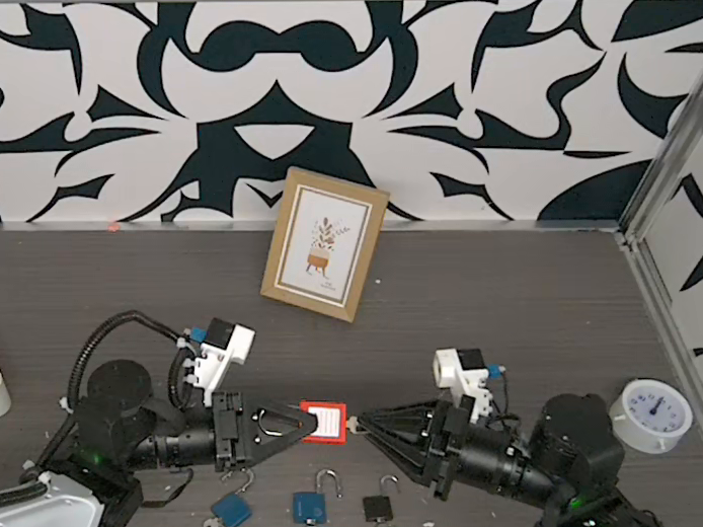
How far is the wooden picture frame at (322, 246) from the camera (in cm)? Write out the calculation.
True size ≈ 19.8 cm
Edges: (306, 313), (339, 178)
Apparent size = √((339 − 306)² + (313 − 178)²) = 139 px
Focal length ≈ 770 px
Distance from the camera = focal length × true size ÷ apparent size = 770 × 19.8 ÷ 139 = 109.7 cm
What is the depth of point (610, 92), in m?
1.109
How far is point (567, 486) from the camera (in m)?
0.641
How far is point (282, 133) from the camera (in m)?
1.150
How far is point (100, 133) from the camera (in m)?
1.144
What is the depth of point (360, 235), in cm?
106.7
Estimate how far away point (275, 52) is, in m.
1.068
